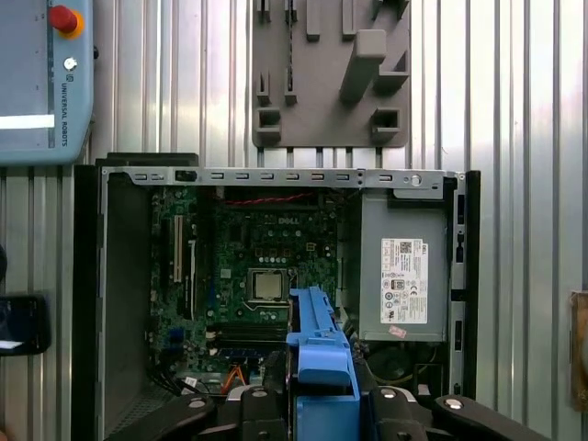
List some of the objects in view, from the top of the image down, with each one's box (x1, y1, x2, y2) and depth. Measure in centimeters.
- green motherboard: [149, 187, 338, 373], 47.4 cm
- computer processor: [248, 268, 289, 303], 46.9 cm
- black smartphone: [0, 295, 51, 356], 48.2 cm

